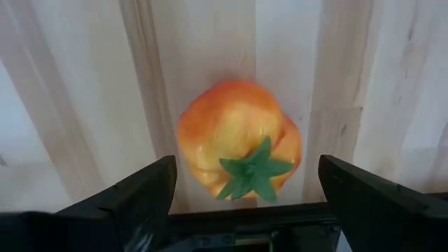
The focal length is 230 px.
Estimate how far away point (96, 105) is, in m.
0.173
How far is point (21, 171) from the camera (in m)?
0.198
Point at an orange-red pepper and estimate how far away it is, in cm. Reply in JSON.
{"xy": [239, 135], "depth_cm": 12.4}
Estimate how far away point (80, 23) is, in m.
0.147
